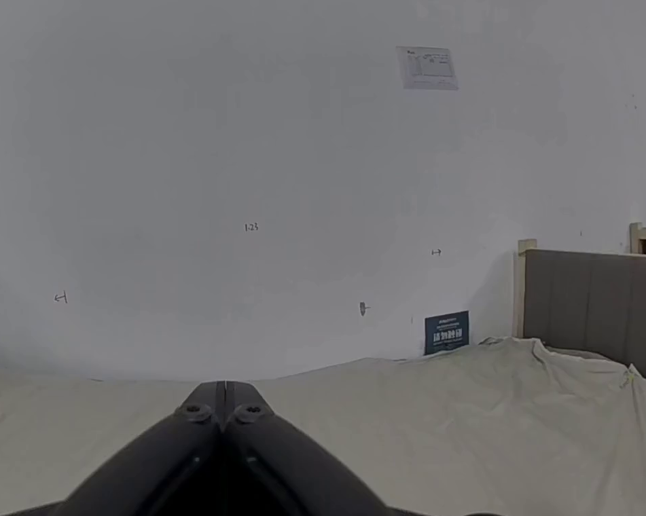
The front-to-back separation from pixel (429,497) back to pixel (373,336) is 0.70 m.
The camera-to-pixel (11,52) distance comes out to 0.92 m.
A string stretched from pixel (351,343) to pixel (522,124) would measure 1.02 m.
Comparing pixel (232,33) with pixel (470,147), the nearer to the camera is pixel (232,33).
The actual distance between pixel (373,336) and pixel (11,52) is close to 1.63 m.
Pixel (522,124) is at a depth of 1.32 m.
